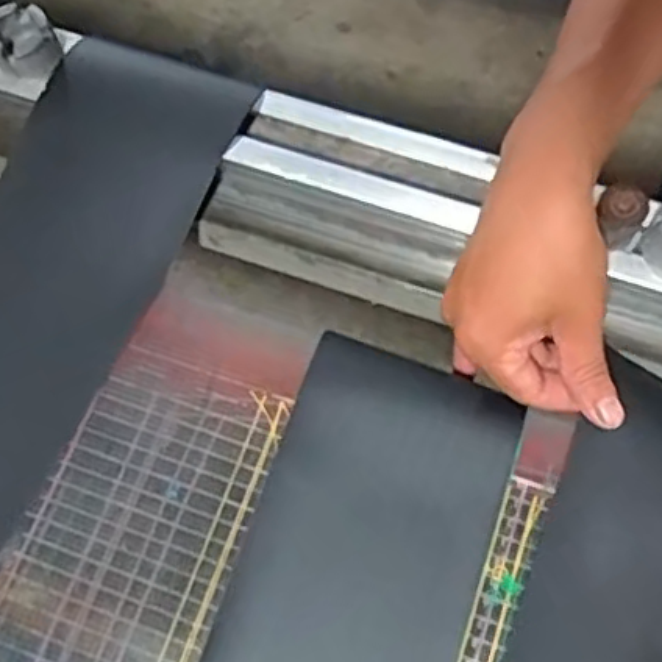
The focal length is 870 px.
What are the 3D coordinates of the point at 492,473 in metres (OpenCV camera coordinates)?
(0.084, 0.074, 0.455)

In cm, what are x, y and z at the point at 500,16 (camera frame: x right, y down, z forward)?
(28.6, -53.1, 145.3)

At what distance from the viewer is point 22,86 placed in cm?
50.4

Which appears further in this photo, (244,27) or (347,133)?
(244,27)

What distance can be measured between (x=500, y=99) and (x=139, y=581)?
1.162 metres

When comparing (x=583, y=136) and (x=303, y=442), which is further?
(x=303, y=442)

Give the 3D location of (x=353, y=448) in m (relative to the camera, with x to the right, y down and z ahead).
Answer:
(0.012, 0.062, 0.460)

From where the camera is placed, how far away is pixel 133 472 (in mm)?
457

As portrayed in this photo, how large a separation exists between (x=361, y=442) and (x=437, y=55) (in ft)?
3.673

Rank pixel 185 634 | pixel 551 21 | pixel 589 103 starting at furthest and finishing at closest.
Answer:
pixel 551 21 > pixel 185 634 > pixel 589 103

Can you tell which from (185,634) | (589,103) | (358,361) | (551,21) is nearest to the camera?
(589,103)

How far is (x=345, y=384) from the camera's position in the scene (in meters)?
0.473

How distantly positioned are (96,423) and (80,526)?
0.176 ft

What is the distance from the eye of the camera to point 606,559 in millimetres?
430

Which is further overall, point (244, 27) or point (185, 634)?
point (244, 27)

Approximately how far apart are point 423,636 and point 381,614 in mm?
23

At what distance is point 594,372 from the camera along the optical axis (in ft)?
1.384

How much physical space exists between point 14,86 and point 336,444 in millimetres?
279

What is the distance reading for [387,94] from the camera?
4.685 ft

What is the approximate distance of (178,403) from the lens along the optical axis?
46.9 centimetres

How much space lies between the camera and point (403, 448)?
1.513 ft

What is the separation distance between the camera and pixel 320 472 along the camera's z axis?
45.4 centimetres

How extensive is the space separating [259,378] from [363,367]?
0.186ft
